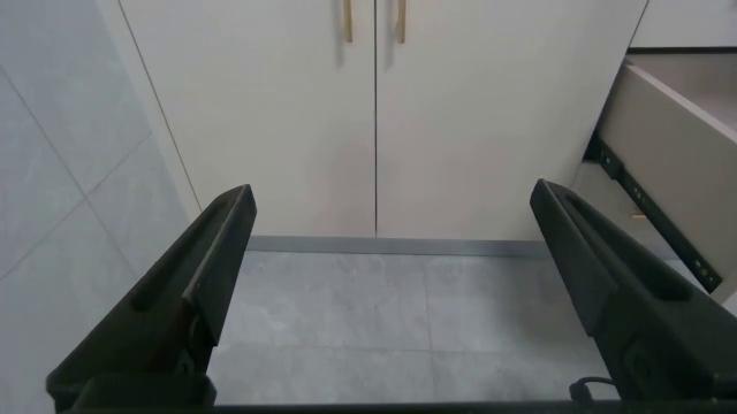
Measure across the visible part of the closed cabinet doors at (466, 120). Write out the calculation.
True span ≈ 40.7 cm
Endpoints: (377, 120), (595, 120)
Apparent span = 595 − 377 = 218 px
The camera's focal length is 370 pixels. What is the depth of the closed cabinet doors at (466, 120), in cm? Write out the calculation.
Depth = focal length × true span ÷ apparent span = 370 × 40.7 ÷ 218 = 69.1 cm
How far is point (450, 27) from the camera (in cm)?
59.2
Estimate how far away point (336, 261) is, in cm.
102.2
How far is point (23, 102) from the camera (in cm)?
48.0
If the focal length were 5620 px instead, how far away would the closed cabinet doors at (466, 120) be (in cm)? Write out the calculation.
Depth = focal length × true span ÷ apparent span = 5620 × 40.7 ÷ 218 = 1049.2 cm
